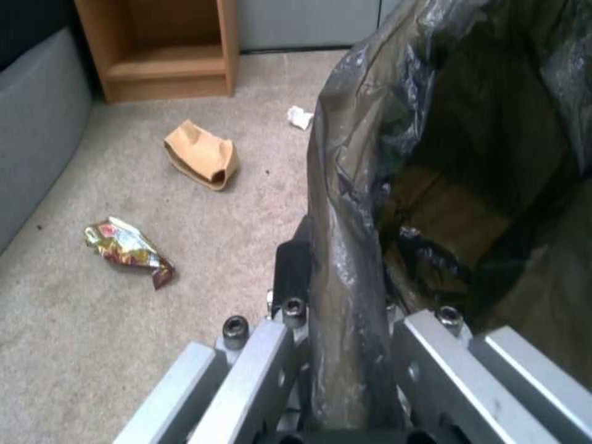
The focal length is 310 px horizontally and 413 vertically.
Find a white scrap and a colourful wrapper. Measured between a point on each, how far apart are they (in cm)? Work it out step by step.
White scrap: at (299, 118), depth ~ 83.9 cm
Colourful wrapper: at (120, 242), depth ~ 55.3 cm
Offset across the image ~ 41.1 cm
Depth offset = 83.9 - 55.3 = 28.6 cm
Straight-line distance = sqrt(offset across the image**2 + depth offset**2) = sqrt(41.1**2 + 28.6**2) = 50.1 cm
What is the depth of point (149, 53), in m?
1.019
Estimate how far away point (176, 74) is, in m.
0.935
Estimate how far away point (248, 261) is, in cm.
55.1
